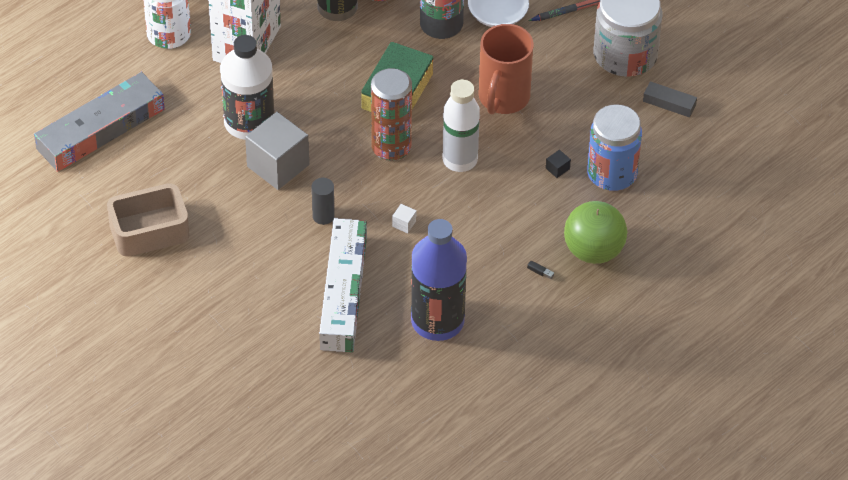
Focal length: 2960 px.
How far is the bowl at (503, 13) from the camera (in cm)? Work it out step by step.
Actual size ≈ 7.3 cm
Edge pixels: (472, 13), (525, 13)
Size in pixels = 525 - 472 = 53 px
Distance = focal length × actual size / size in pixels = 2960 × 7.3 / 53 = 407.7 cm
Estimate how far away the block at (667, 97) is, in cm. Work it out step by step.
Actual size ≈ 7.0 cm
Edge pixels: (645, 90), (694, 107)
Size in pixels = √((694 - 645)² + (107 - 90)²) = 52 px
Distance = focal length × actual size / size in pixels = 2960 × 7.0 / 52 = 398.5 cm
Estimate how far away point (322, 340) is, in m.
3.725
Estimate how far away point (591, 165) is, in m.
3.884
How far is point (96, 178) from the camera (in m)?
3.906
